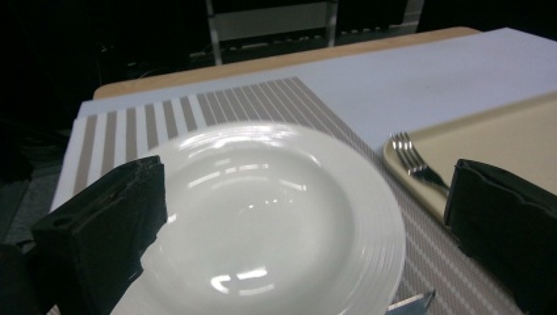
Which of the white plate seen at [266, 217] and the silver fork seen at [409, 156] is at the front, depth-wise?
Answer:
the white plate
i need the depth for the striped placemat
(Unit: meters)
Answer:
0.312 m
